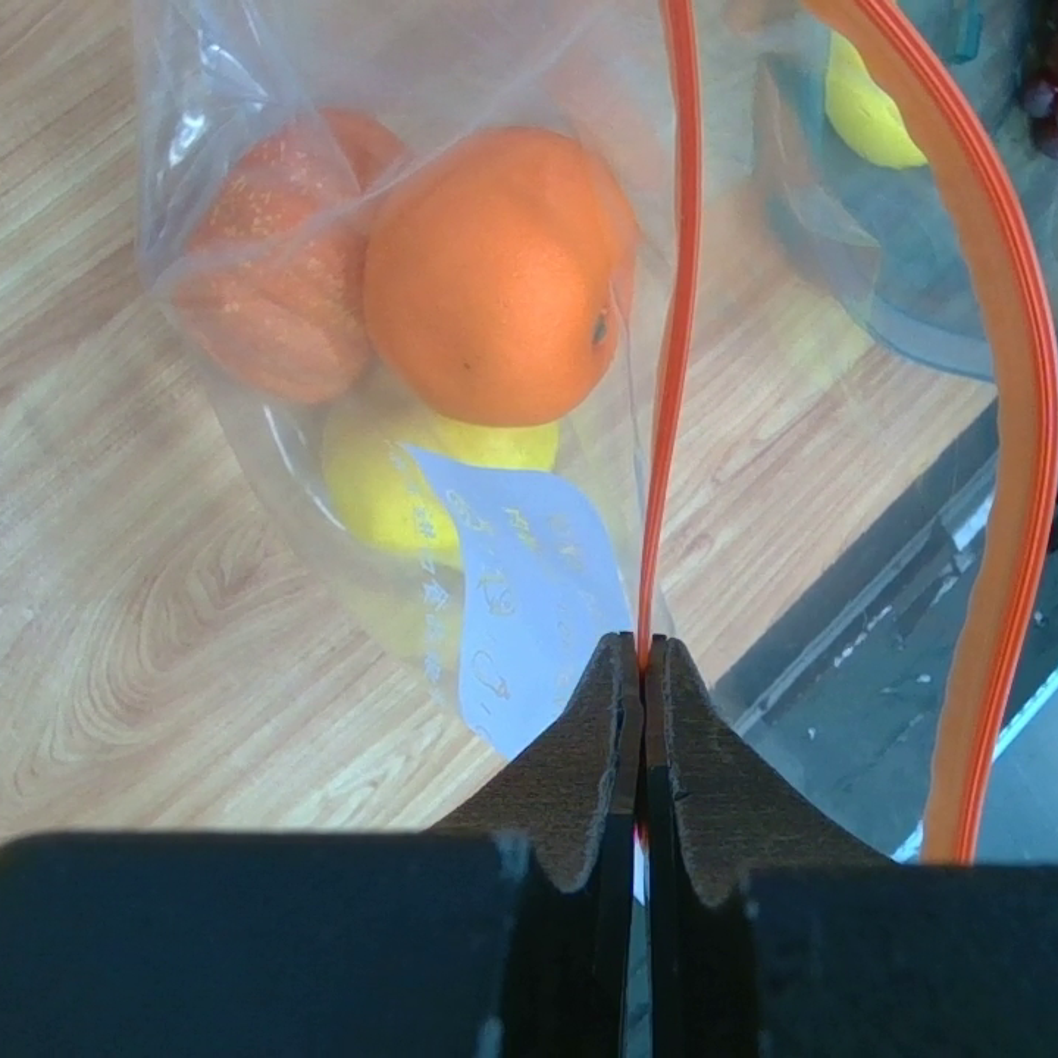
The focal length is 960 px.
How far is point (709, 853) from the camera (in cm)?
7.1
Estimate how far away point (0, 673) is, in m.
0.292
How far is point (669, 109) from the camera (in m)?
0.351
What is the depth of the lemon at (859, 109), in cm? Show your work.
True size ≈ 5.0 cm
Edge pixels: (827, 65), (902, 168)
Apparent size = sqrt((902 - 827)^2 + (168 - 65)^2) = 127 px
Distance = focal length * true size / apparent size = 960 * 5.0 / 127 = 37.8 cm
